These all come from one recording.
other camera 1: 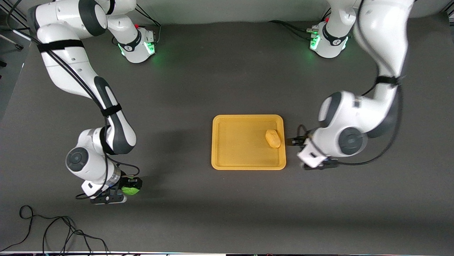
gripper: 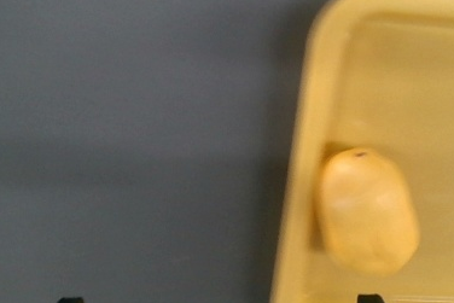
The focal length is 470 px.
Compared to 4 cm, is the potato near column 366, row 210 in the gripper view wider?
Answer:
yep
